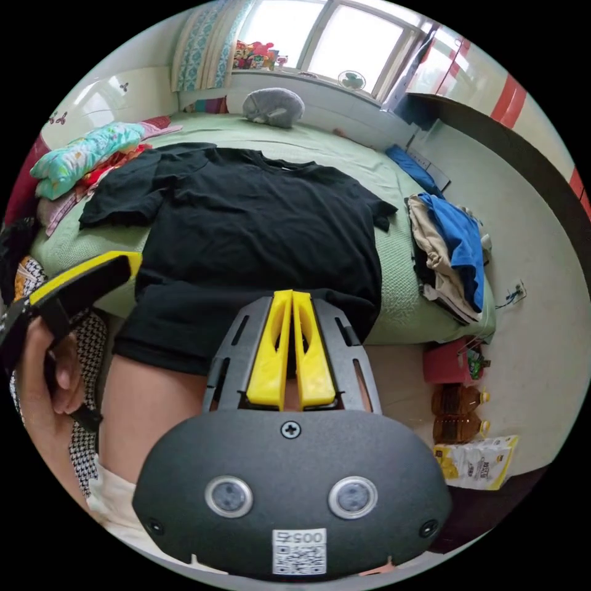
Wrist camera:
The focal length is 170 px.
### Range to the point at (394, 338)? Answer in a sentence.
The distance from the camera to the point at (394, 338) is 34.9cm.

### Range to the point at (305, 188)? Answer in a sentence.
The distance from the camera to the point at (305, 188) is 39.7cm.

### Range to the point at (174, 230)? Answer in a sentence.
The distance from the camera to the point at (174, 230) is 26.0cm.

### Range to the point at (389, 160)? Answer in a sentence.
The distance from the camera to the point at (389, 160) is 100.0cm.

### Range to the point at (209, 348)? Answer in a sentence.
The distance from the camera to the point at (209, 348) is 16.7cm.

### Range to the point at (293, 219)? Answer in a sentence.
The distance from the camera to the point at (293, 219) is 33.1cm.

